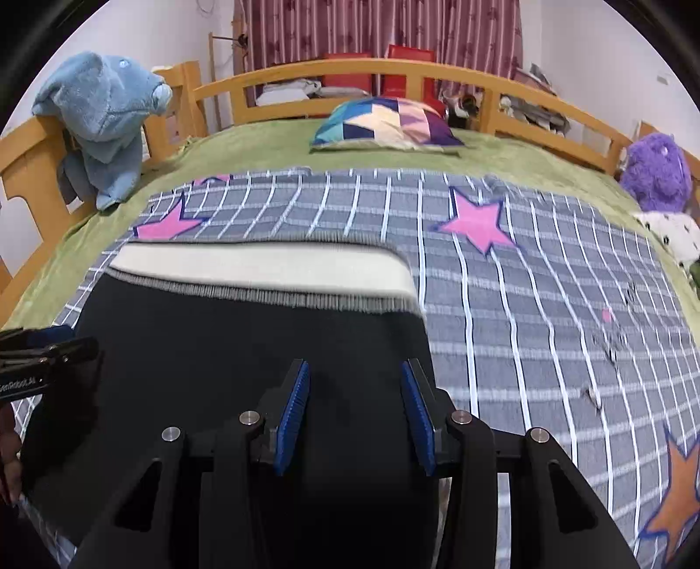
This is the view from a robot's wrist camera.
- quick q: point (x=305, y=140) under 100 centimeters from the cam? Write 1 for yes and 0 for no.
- 1
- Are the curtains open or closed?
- The curtains appear to be closed.
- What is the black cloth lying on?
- It is lying on a bed with a checked, star-patterned cover.
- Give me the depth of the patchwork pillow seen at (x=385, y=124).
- The patchwork pillow seen at (x=385, y=124) is at a depth of 54.4 centimeters.
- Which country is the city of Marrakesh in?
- Morocco
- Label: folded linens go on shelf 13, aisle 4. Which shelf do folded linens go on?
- Folded linens go on shelf 13.
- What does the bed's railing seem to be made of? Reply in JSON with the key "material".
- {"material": "wood"}
